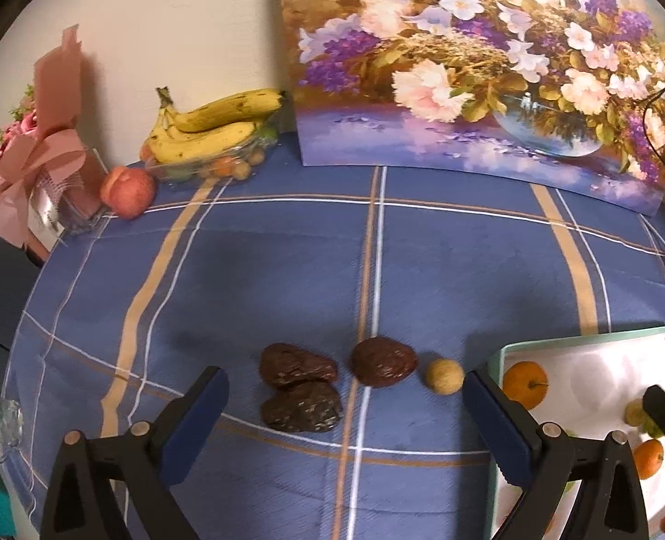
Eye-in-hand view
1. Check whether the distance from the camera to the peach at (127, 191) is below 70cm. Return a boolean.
True
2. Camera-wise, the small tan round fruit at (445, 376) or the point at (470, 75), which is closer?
small tan round fruit at (445, 376)
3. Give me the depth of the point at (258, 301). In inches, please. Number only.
9.1
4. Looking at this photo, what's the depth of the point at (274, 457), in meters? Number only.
0.162
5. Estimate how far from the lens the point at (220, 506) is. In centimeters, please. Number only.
14.0
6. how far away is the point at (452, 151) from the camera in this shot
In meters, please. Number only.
0.285
